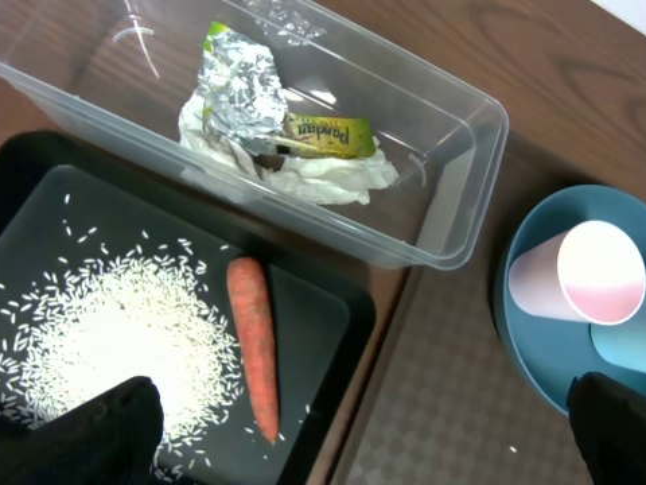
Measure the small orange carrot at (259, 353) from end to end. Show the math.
Real span ≈ 13.0 cm
Opposite edges: (242, 259), (275, 441)
Apparent span = √((275 − 242)² + (441 − 259)²) = 185 px
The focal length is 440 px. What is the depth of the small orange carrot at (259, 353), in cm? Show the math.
Distance = focal length × real span ÷ apparent span = 440 × 13.0 ÷ 185 = 30.9 cm
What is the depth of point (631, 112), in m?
0.473
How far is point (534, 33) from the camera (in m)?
0.460
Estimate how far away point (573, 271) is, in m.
0.342
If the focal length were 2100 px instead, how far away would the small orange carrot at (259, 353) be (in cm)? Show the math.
Distance = focal length × real span ÷ apparent span = 2100 × 13.0 ÷ 185 = 147.6 cm
